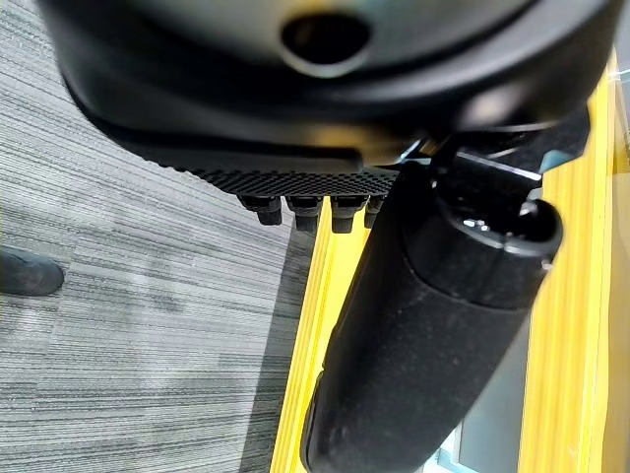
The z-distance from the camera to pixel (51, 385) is 47.9 centimeters.
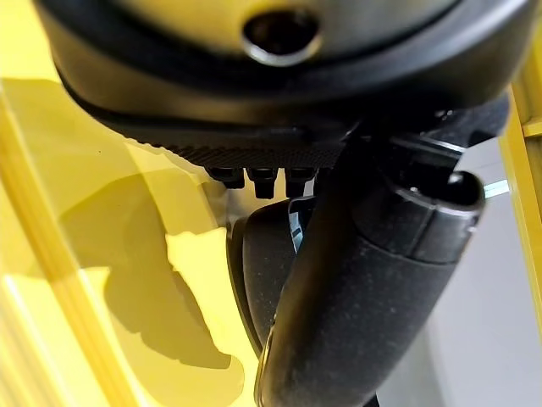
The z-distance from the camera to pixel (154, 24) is 4.1 centimeters.
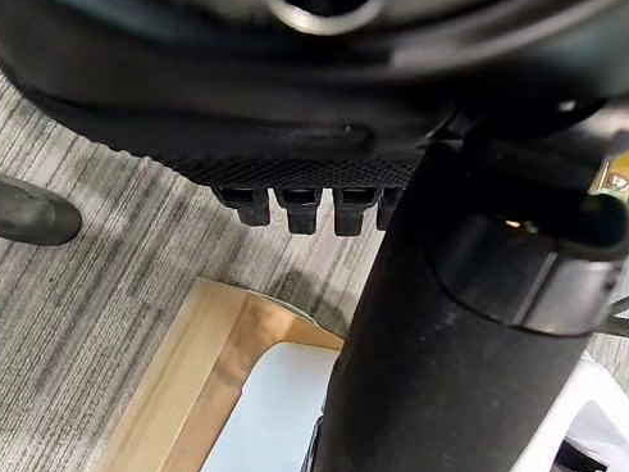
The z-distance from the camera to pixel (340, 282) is 66.2 centimeters.
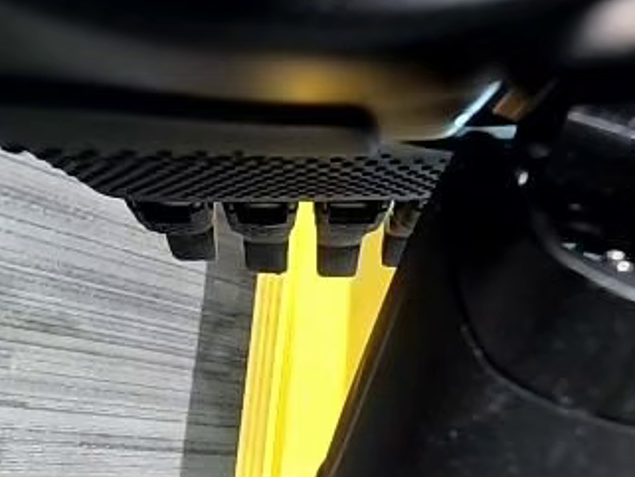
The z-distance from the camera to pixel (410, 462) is 6.7 centimeters.
